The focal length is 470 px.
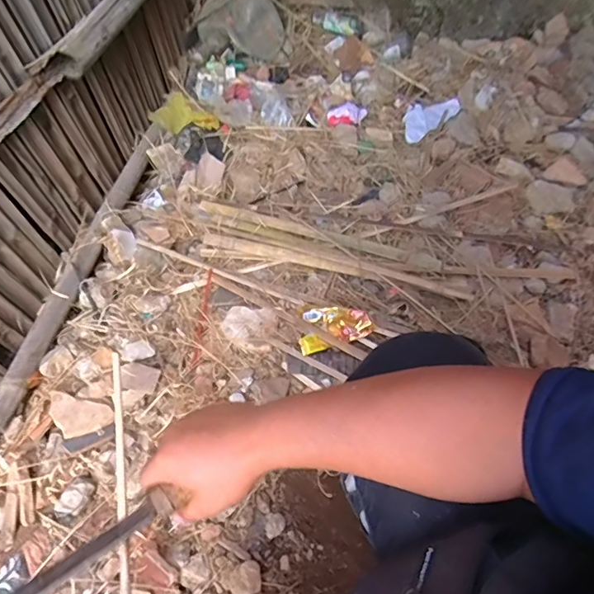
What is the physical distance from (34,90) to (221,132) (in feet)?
1.604

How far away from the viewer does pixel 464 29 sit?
1.457 meters

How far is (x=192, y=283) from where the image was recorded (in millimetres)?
1003

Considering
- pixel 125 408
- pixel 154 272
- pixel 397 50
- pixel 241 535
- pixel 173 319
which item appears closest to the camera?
pixel 241 535

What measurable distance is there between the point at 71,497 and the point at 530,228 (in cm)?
103.6

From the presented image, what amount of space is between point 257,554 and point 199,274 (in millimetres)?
559

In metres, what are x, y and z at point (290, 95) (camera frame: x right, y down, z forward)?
(-0.018, -0.562, 1.335)

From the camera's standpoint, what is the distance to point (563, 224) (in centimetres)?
104.8

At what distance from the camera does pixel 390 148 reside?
1171 mm

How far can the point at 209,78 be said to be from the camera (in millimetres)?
1387

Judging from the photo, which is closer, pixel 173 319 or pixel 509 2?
pixel 173 319

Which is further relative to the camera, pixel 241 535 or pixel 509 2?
pixel 509 2

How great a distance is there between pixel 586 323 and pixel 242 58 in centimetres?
117.8

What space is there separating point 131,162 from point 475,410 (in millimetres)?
1101

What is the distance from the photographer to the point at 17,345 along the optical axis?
0.882 meters

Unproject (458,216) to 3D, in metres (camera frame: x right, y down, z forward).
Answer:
(0.360, -0.179, 1.057)

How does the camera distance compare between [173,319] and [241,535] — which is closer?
[241,535]

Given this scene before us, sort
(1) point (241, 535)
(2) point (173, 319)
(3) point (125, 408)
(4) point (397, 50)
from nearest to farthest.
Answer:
(1) point (241, 535) → (3) point (125, 408) → (2) point (173, 319) → (4) point (397, 50)

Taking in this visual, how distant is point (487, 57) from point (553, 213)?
633 mm

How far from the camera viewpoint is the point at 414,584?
0.330 m

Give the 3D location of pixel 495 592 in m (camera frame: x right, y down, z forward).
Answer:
(0.118, 0.176, 0.272)

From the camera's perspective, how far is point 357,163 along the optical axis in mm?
1180

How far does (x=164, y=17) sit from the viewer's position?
4.384 ft
